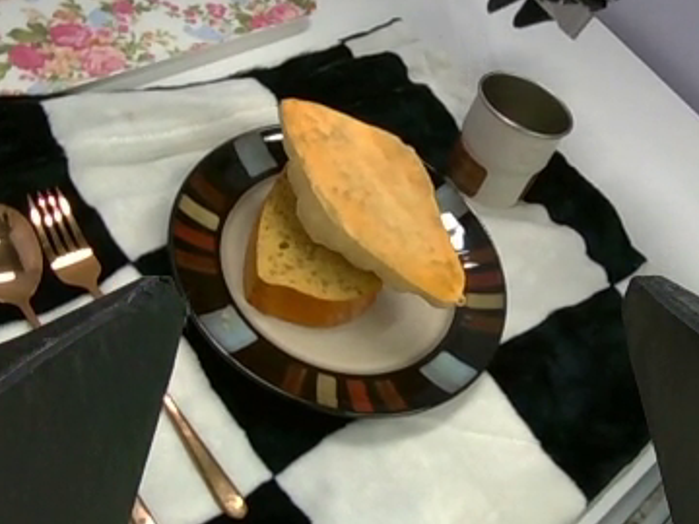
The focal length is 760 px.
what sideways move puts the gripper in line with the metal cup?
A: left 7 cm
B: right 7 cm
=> B
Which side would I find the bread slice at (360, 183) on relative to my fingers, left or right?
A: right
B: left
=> B
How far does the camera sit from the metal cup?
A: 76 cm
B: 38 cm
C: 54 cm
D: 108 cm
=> C
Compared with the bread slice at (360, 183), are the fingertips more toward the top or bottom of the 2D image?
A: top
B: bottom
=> B
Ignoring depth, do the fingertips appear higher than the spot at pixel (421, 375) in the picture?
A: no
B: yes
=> B
